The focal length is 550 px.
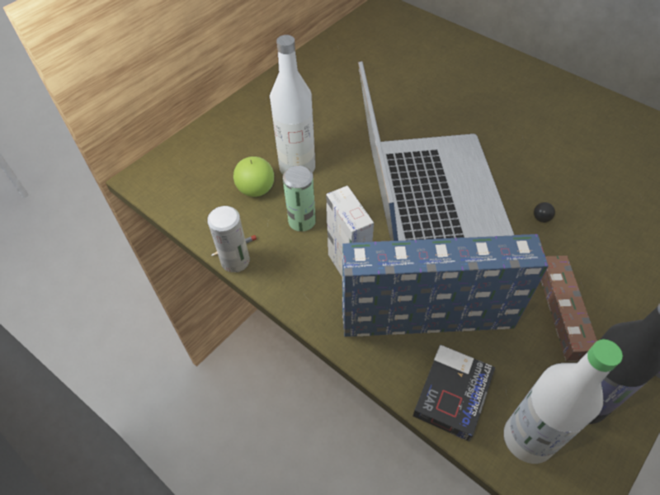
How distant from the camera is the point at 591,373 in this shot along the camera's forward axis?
0.607 m

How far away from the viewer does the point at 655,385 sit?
87.7cm

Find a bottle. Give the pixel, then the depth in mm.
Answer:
(292, 111), 1003 mm

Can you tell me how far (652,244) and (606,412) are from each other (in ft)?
1.300

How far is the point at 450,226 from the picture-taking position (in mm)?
1055

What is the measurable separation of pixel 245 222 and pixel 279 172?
147 millimetres

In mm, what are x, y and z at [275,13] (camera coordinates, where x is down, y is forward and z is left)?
(-544, 1282, 126)

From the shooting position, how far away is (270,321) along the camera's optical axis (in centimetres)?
200.6

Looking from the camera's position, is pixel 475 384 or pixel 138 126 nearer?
pixel 475 384

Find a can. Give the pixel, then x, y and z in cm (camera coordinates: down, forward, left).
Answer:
(299,198), at (-8.8, 98.5, 5.4)

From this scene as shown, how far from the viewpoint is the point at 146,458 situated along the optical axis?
5.683 feet

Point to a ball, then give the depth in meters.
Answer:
(544, 212), 1.043 meters

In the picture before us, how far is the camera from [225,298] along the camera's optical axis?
1809 mm

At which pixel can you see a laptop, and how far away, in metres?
(435, 185), 1.116 metres

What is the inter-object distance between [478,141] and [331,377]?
101.2 cm

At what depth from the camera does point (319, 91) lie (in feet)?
4.302

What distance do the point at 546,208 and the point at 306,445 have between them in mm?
1105

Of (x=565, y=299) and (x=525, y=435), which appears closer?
(x=525, y=435)

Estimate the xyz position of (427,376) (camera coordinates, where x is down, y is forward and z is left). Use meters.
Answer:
(0.202, 0.863, -0.153)

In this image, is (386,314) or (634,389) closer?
(634,389)

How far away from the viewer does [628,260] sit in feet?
3.338
